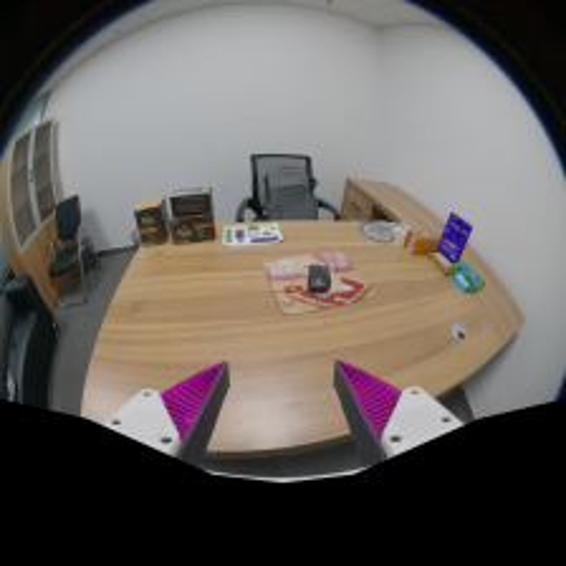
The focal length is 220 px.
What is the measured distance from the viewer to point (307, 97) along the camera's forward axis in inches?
49.85

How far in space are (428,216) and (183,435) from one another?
1.487 meters

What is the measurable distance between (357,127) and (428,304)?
1.686 metres

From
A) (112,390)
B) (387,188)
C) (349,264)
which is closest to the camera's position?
(112,390)

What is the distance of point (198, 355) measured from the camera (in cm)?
39.5

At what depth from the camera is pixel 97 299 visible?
1346mm

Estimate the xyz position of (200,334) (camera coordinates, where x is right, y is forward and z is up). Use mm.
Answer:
(-173, 433, -111)

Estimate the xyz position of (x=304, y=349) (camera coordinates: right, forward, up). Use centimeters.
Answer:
(4.2, 42.7, -13.6)

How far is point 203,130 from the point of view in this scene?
1.334 meters

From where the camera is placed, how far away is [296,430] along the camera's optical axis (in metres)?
0.306

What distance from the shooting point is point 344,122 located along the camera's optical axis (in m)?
1.438

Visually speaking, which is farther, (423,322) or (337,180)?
(337,180)

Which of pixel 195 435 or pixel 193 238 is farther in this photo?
pixel 193 238

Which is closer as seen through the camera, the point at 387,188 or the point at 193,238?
the point at 193,238

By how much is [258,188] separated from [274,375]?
1.276 meters

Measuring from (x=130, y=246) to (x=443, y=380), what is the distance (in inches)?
97.36

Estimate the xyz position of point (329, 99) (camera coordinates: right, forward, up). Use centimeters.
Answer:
(37.5, 129.0, 147.5)

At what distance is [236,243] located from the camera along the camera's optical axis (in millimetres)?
695

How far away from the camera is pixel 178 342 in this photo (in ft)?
1.350

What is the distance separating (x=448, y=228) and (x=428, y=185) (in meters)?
0.764

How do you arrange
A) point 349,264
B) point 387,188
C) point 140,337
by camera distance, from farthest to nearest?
point 387,188 > point 349,264 > point 140,337

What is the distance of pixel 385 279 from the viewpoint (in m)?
0.615

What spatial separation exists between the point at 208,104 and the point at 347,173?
4.377ft
